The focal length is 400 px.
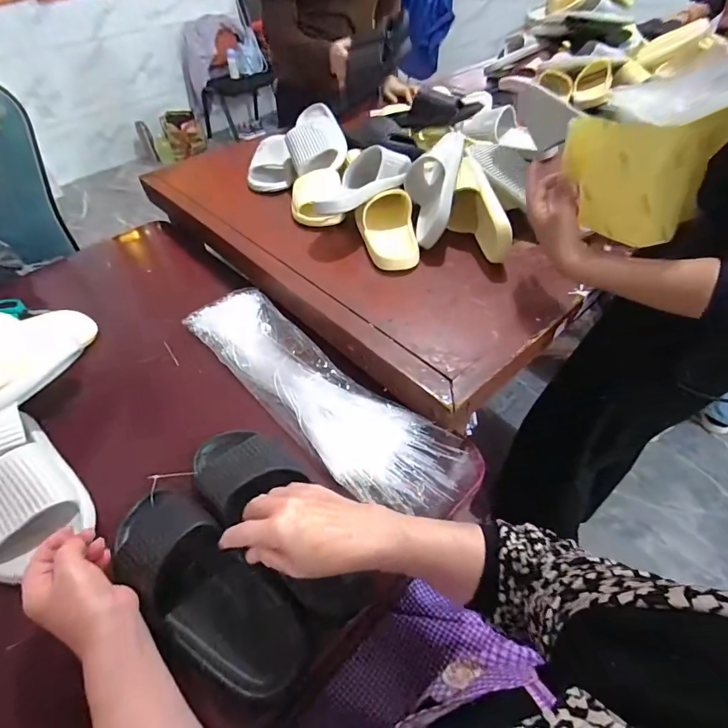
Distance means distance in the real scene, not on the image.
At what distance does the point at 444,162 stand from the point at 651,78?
95.4 cm

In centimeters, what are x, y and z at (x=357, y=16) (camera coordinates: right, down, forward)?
(-1.8, -98.8, 113.1)

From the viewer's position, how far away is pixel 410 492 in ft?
1.57

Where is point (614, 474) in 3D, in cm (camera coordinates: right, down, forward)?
(55.8, 24.7, 88.8)

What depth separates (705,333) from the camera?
0.62 m

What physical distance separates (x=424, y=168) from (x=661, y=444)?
4.023 feet

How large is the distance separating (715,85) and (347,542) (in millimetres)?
1441

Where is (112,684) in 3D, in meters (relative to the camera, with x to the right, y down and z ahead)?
(-0.202, 0.257, 0.320)

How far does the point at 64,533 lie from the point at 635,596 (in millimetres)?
491

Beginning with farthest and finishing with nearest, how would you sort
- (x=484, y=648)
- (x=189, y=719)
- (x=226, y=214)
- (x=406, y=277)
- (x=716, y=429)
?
(x=716, y=429)
(x=226, y=214)
(x=406, y=277)
(x=484, y=648)
(x=189, y=719)

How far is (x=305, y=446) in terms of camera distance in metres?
0.53

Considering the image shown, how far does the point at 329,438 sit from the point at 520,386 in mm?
1251

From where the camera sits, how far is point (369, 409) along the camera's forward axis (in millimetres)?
548

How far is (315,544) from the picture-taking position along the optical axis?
1.097 feet

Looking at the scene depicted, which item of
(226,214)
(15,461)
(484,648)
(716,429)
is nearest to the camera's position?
(15,461)

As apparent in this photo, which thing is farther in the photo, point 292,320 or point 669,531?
point 669,531

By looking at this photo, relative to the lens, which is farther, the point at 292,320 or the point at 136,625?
the point at 292,320

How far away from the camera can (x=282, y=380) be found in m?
0.58

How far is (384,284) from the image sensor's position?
2.158 feet

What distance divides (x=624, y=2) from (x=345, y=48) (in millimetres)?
942

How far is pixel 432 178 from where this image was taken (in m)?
0.80

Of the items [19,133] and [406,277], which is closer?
[406,277]

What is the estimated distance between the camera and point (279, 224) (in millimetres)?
824
